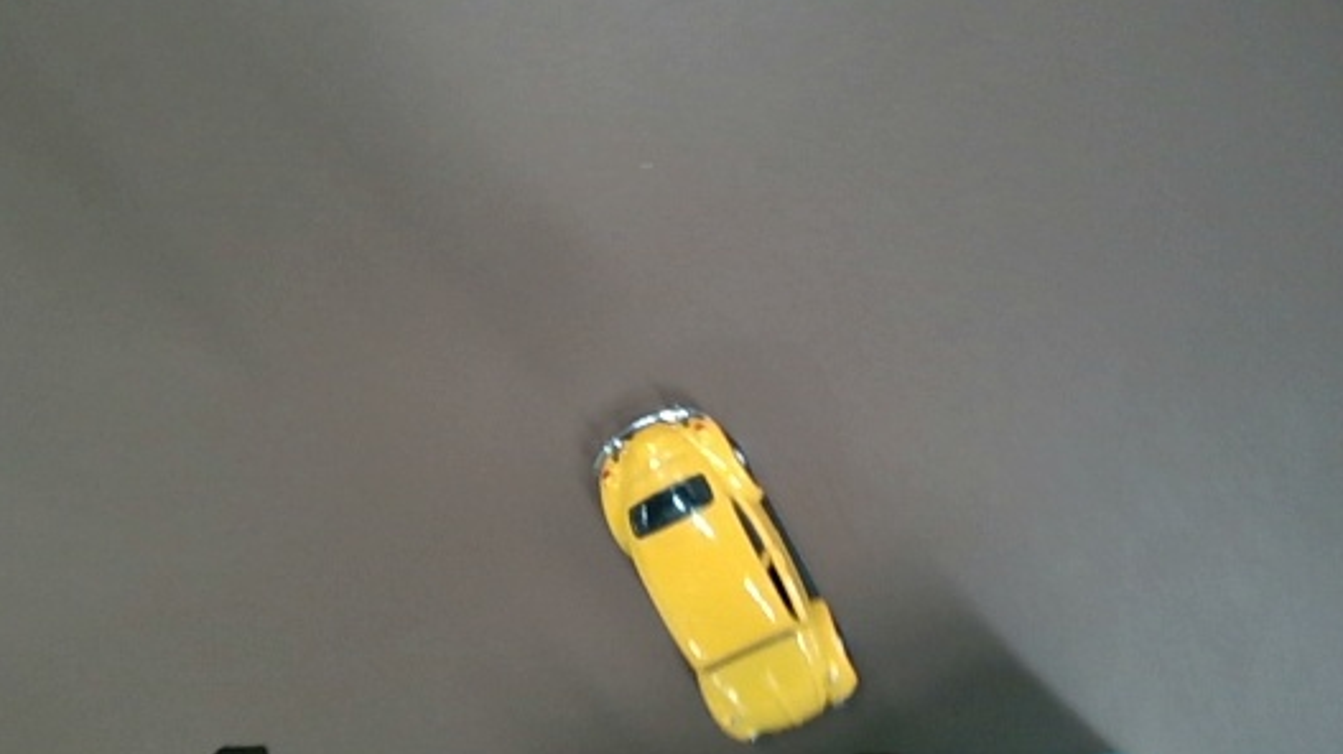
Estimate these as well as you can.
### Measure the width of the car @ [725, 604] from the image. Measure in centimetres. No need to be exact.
4

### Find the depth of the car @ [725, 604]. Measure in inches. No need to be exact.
11

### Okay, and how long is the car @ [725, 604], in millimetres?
108

